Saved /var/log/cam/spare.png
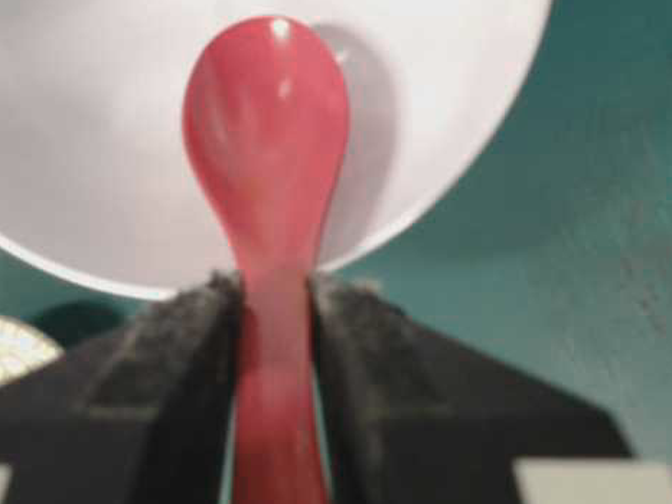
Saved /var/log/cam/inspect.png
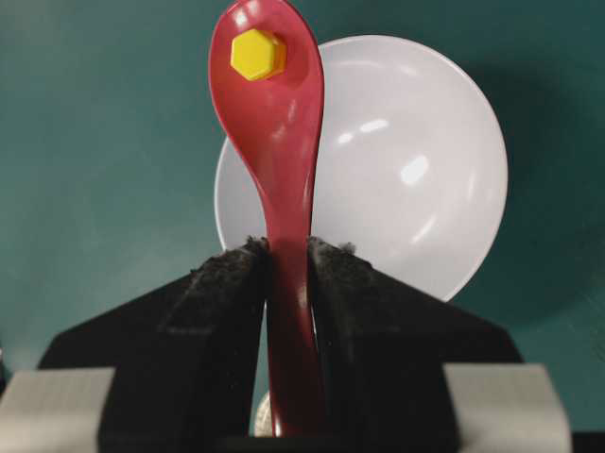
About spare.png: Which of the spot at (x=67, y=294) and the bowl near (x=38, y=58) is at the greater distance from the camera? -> the spot at (x=67, y=294)
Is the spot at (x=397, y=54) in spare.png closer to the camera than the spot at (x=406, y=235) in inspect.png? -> yes
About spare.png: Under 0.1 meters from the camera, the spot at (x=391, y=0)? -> no
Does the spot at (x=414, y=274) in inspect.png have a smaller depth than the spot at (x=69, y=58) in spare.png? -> no
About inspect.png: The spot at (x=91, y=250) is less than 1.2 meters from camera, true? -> yes
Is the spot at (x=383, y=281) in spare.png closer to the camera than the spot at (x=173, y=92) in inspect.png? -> yes
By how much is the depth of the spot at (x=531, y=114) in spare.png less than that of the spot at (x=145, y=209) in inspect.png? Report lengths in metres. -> 0.193 meters
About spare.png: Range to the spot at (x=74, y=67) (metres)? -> about 0.257 meters
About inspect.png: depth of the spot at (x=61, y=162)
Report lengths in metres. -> about 0.511 meters
